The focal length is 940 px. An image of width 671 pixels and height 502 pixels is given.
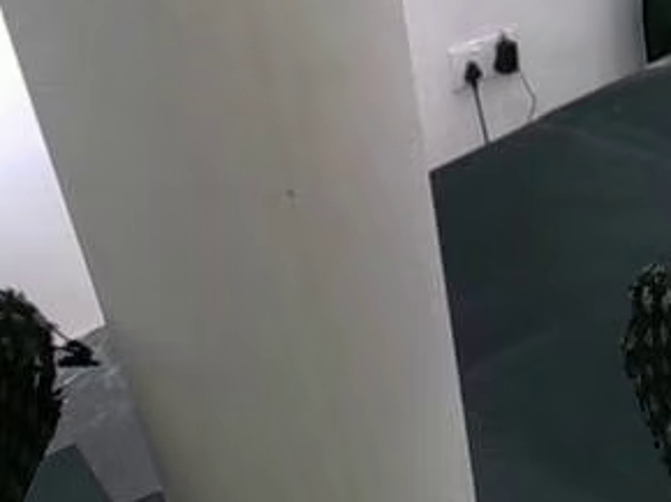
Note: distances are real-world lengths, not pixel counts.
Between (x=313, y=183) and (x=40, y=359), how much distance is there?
0.033m

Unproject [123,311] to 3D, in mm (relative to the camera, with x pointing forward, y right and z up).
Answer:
(89, -21, -6)

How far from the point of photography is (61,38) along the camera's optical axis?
0.074m

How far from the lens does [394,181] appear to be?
8.3cm

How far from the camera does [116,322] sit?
9.1cm

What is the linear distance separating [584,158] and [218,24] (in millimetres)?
409

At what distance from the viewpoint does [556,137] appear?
48.3cm

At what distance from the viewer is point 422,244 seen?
0.089m

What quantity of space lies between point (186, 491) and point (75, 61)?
0.045m

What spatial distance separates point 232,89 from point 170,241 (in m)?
0.016

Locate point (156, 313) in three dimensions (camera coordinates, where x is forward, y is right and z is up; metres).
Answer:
(0.086, -0.017, -0.006)

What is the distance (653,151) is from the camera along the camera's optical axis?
45.3cm

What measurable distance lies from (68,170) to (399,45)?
3.2 cm

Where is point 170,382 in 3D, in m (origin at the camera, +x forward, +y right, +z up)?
(0.089, -0.016, -0.013)

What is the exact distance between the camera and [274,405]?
0.277 ft

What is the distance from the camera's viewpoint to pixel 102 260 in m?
0.088

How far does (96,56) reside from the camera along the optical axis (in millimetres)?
73
